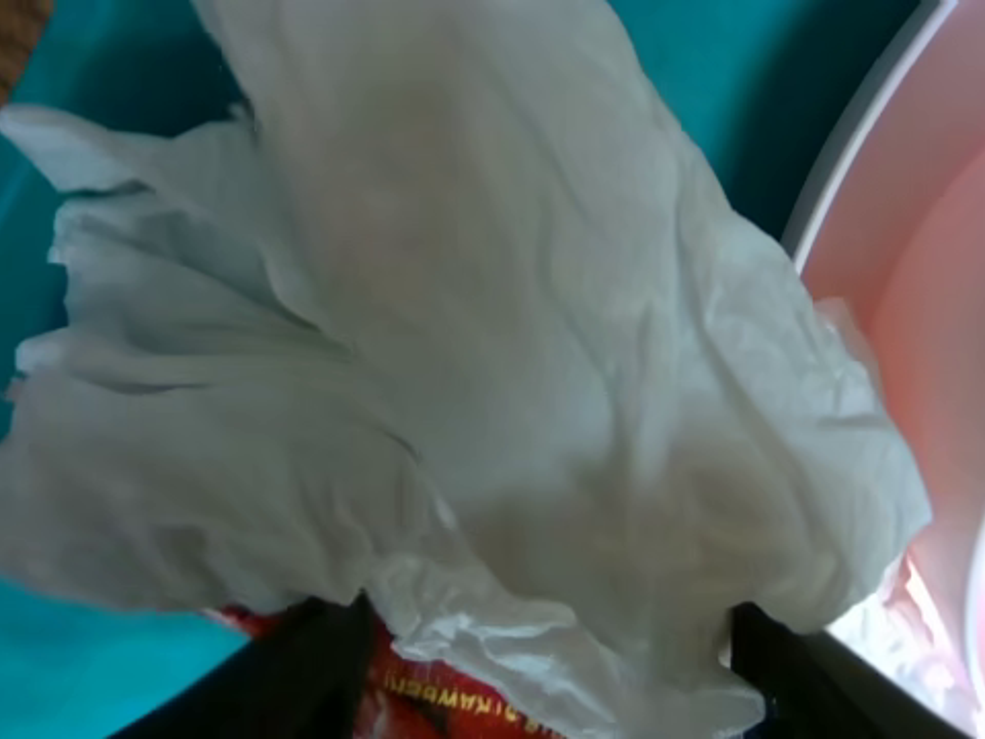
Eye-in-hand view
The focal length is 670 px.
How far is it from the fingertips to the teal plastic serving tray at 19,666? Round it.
4 inches.

